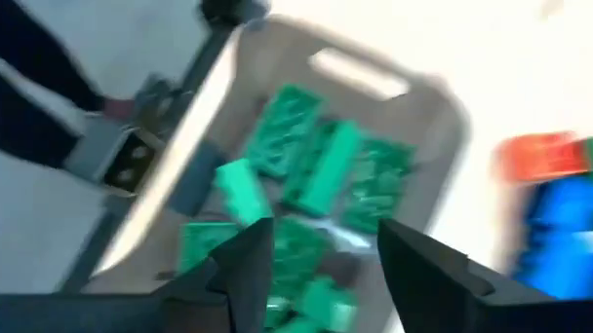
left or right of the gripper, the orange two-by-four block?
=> right
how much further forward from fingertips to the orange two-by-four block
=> 0.118 meters
